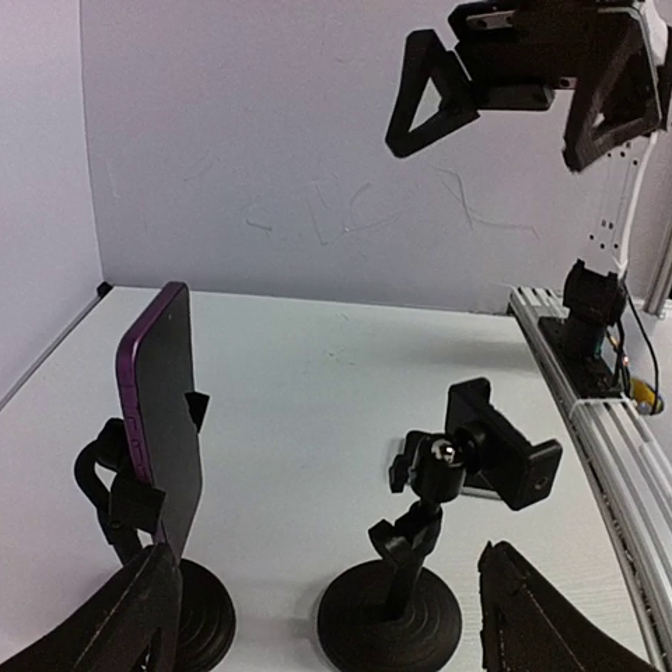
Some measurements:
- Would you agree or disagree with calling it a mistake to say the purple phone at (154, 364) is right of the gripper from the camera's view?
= agree
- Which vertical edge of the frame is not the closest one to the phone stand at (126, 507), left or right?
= right
